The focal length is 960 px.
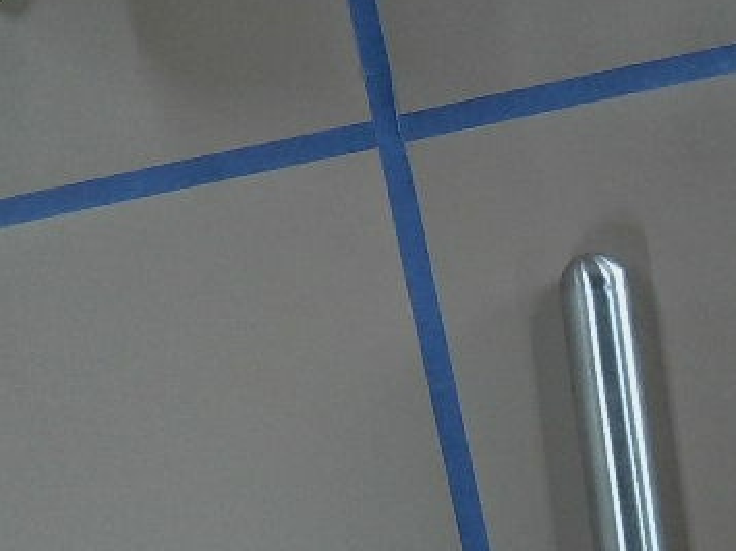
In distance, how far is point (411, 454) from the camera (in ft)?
1.136

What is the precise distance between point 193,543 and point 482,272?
0.474 feet

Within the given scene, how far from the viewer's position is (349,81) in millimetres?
348

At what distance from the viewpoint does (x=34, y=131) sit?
0.356m

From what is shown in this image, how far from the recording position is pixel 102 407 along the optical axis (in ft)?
1.162

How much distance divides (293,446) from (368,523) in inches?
1.54

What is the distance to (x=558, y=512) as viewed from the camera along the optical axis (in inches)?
13.49

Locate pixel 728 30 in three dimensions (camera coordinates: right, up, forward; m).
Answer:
(0.127, 0.086, 0.339)

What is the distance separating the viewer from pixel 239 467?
35.1 centimetres

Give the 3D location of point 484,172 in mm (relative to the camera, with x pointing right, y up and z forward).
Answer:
(41, 36, 345)

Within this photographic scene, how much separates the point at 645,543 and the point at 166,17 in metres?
0.250

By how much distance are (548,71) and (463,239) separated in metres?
0.066

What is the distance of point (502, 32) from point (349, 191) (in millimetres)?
78

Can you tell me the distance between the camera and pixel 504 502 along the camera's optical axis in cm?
34.4

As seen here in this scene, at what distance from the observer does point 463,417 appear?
345 millimetres

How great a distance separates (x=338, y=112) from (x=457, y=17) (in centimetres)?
5.3

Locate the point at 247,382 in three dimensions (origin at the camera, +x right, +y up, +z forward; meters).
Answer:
(-0.043, -0.039, 0.350)

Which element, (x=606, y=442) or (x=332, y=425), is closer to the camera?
(x=606, y=442)

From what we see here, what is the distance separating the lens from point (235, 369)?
35.1 cm

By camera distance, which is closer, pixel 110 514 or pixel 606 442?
pixel 606 442
